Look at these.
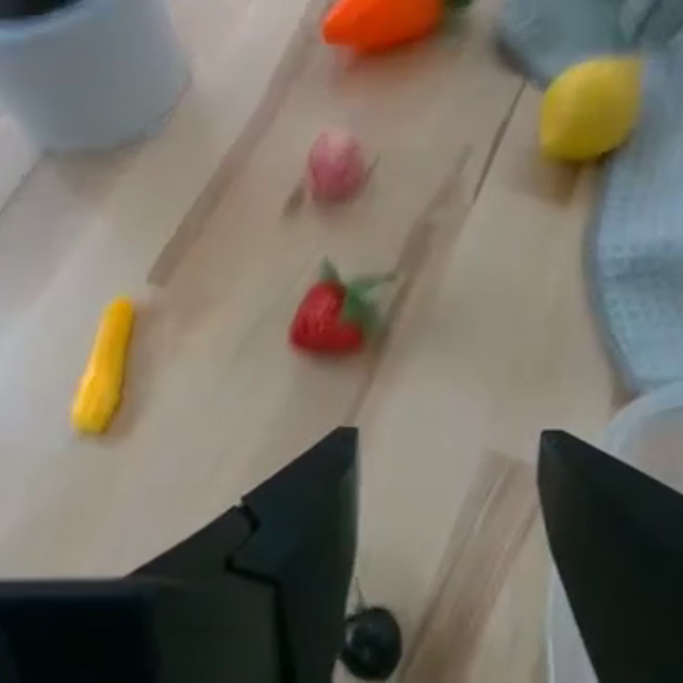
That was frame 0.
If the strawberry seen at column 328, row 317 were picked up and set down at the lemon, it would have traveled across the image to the right.
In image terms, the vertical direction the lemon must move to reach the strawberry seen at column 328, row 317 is down.
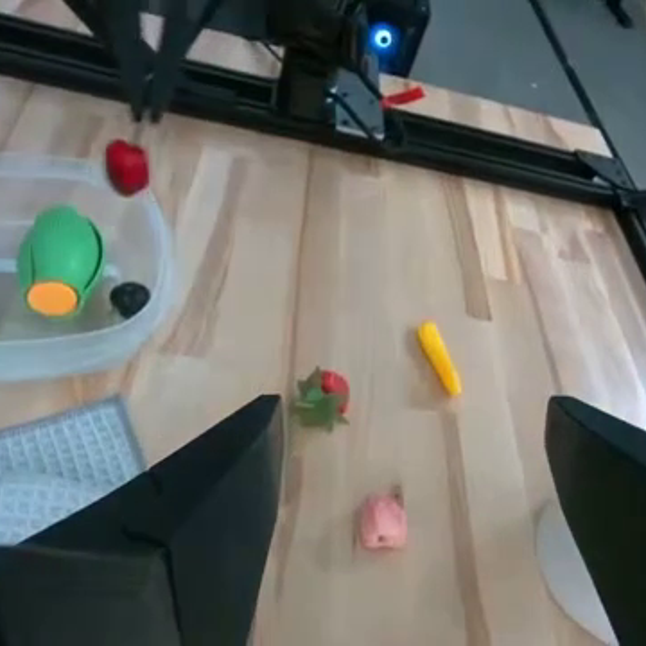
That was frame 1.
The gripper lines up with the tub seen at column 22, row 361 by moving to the left.
